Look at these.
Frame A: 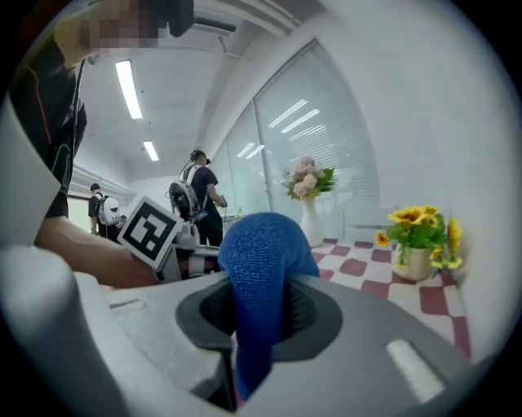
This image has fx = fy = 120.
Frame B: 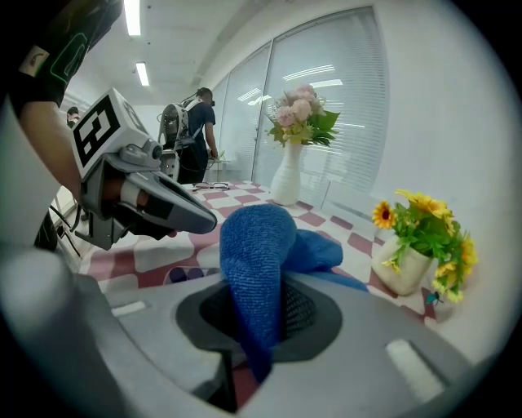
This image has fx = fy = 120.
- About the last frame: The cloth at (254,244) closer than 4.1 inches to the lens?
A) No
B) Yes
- B) Yes
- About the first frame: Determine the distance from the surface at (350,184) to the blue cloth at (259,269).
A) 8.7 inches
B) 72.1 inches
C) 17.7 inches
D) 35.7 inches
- D) 35.7 inches
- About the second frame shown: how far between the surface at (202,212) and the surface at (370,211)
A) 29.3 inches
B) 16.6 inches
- A) 29.3 inches
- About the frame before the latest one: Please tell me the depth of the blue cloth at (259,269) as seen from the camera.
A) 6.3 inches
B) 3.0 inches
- B) 3.0 inches
